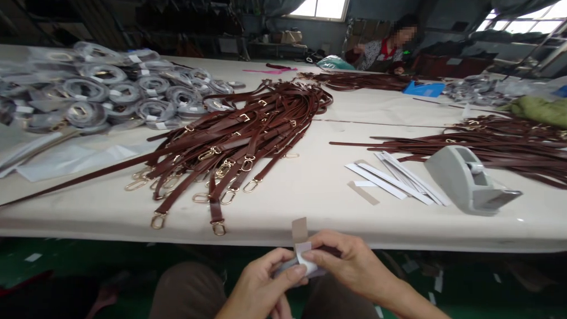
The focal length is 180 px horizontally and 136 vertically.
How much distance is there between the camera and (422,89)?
1065mm

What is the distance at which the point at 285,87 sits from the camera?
981mm

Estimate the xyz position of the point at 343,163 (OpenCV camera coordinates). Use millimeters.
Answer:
(176, 15, 512)

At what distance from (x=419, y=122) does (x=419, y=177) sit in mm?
479

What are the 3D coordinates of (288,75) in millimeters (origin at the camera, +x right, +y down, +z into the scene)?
(42, -831, 1322)

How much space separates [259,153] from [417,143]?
0.547 m

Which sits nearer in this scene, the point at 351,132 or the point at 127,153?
the point at 127,153

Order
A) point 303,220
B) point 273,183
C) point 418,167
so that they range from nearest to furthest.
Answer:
point 303,220
point 273,183
point 418,167

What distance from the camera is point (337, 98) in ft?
3.235

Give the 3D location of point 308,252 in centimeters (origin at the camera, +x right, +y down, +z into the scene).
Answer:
(3.8, 17.7, 26.0)

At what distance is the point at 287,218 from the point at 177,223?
224mm

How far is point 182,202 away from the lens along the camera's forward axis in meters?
0.396

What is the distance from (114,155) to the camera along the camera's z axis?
0.492 m

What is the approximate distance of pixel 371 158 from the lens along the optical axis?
52.8 centimetres

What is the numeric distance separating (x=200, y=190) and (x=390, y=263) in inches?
43.77

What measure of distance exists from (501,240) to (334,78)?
135.3 cm

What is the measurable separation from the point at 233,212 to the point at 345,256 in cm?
24.4

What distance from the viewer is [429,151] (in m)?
0.563

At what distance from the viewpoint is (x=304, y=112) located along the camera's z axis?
688mm

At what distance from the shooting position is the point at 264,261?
0.832 feet

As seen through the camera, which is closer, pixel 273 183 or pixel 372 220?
pixel 372 220

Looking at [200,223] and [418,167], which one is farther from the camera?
[418,167]

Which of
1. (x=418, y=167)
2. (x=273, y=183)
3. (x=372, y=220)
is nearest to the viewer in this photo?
(x=372, y=220)
